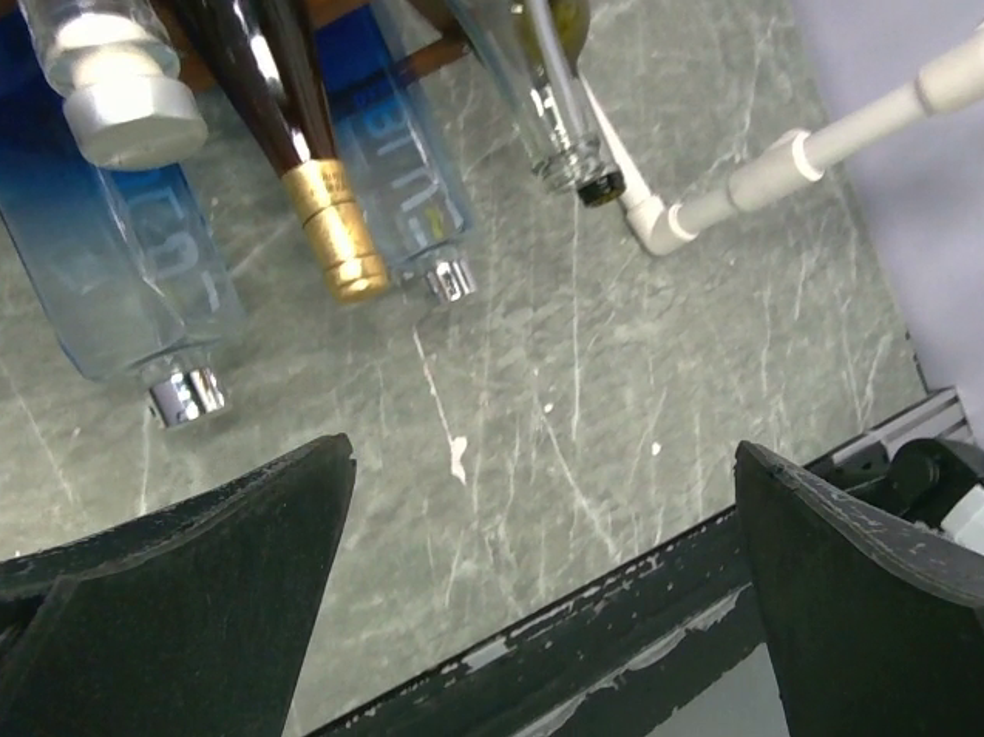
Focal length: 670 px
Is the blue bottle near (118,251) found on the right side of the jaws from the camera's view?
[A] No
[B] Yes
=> [A] No
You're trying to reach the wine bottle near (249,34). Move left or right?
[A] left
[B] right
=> [A] left
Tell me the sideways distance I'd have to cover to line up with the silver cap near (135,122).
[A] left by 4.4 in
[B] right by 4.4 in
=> [A] left by 4.4 in
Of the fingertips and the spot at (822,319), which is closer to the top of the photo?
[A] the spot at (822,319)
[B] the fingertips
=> [A] the spot at (822,319)
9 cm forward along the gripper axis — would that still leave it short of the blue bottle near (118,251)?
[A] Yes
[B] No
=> [A] Yes
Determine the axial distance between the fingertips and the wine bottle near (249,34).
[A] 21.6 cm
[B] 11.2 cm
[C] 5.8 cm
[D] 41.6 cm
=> [A] 21.6 cm
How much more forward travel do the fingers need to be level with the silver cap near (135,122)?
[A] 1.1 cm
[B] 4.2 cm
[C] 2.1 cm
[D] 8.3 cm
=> [D] 8.3 cm
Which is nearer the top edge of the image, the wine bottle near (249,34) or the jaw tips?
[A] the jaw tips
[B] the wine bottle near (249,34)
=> [B] the wine bottle near (249,34)
